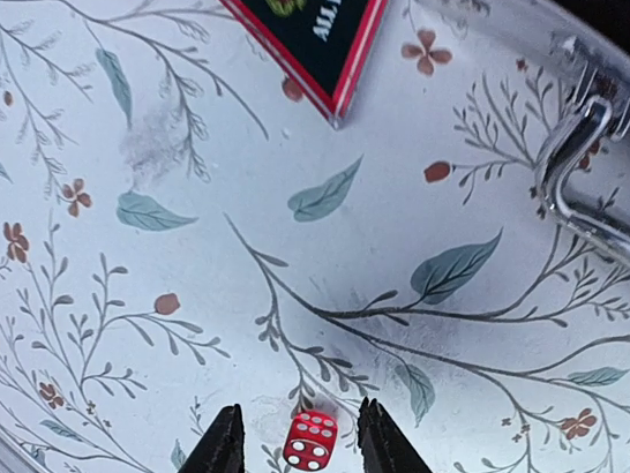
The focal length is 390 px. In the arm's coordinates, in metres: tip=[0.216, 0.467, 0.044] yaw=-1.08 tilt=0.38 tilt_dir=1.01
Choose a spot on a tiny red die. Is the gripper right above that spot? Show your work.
Tiny red die: pixel (313, 430)
Spot straight below the gripper: (319, 367)
Error right in the picture ≈ -0.001 m
Error up in the picture ≈ -0.019 m
Picture right, in the arm's axes = (cos(yaw), sin(yaw)) = (cos(-1.08), sin(-1.08)) = (0.471, -0.882)
Picture up, in the arm's axes = (-sin(yaw), cos(yaw)) = (0.882, 0.471)
Move = error right × picture right + error up × picture up = -0.001 × (0.471, -0.882) + (-0.019) × (0.882, 0.471) = (-0.017, -0.008) m
New position = tip + move = (0.216, 0.467) + (-0.017, -0.008) = (0.199, 0.459) m
Distance to move = √((-0.017)² + (-0.008)²) = 0.019 m
Lined up (within 0.02 m)? 0.019 < 0.02, so yes
